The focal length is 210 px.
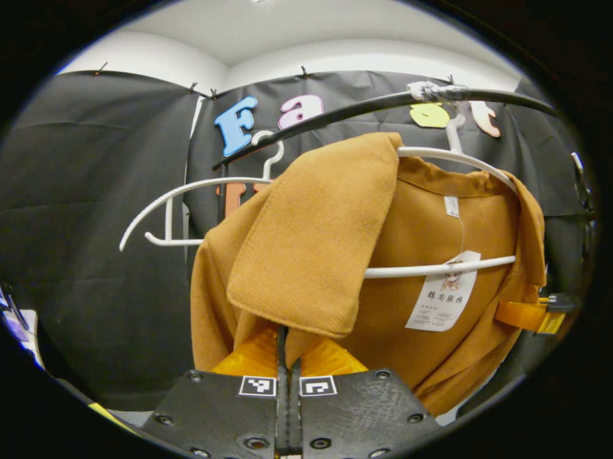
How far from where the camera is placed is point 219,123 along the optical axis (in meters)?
0.798

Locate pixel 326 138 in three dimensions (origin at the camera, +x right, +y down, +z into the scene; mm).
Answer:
(80, -386, 688)

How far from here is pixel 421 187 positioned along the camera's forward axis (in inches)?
5.22

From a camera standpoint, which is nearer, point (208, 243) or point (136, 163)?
point (208, 243)

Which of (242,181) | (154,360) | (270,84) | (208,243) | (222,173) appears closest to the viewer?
(208,243)

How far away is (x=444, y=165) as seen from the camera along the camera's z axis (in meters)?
0.574

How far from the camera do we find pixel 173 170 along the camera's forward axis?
0.718 m

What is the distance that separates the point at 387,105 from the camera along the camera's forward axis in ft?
0.486

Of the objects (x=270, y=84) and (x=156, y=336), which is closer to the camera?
(x=156, y=336)

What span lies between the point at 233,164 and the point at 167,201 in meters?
0.696

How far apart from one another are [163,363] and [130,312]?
13.44 inches

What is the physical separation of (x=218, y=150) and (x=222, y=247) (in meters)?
0.891

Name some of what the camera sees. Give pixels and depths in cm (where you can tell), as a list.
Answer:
- black cloth wall (93, 223)
- paper tag (443, 293)
- shirt (329, 255)
- white hanger (438, 269)
- black rail (355, 108): 16.7 cm

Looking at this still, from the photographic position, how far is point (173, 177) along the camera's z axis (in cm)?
72.1

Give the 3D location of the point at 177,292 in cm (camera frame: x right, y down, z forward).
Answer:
(-55.3, 30.8, 71.4)

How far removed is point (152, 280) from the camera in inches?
24.63

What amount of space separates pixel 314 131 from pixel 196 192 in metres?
0.579

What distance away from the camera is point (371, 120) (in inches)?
25.09
